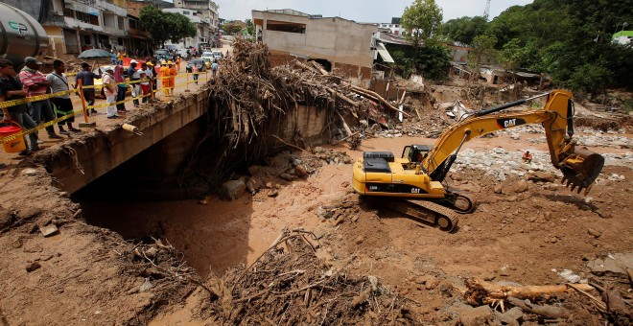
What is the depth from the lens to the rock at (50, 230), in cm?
456.6
